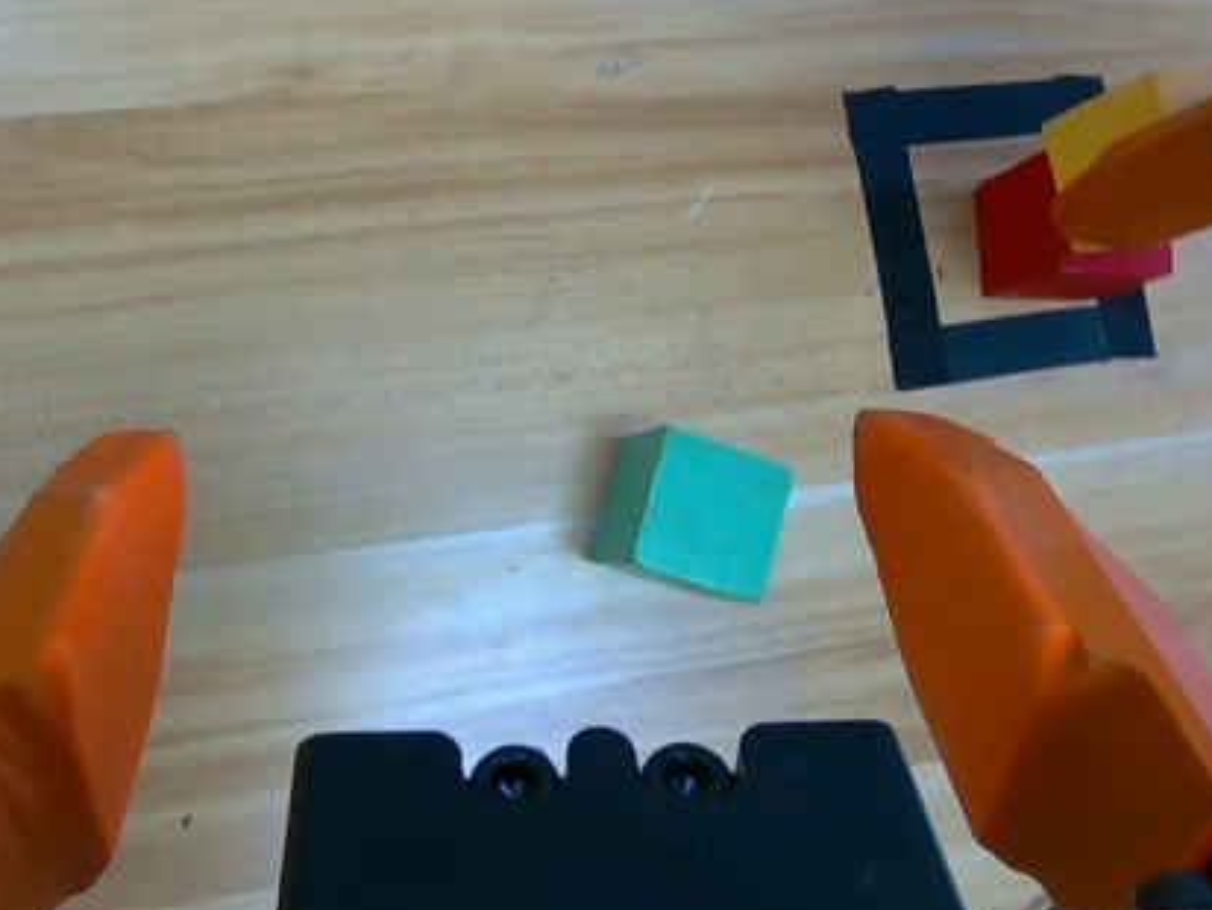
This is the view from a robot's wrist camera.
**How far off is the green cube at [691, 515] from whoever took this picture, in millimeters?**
320 mm

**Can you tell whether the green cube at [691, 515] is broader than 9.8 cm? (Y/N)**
N

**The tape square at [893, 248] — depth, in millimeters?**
387 mm

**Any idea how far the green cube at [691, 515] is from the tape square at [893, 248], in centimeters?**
13.5 cm

